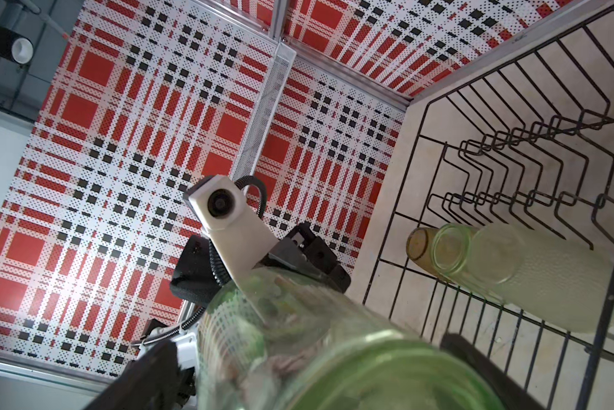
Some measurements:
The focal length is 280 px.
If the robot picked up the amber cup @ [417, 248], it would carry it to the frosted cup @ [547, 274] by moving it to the right in the frame.
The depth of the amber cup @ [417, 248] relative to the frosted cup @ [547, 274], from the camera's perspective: farther.
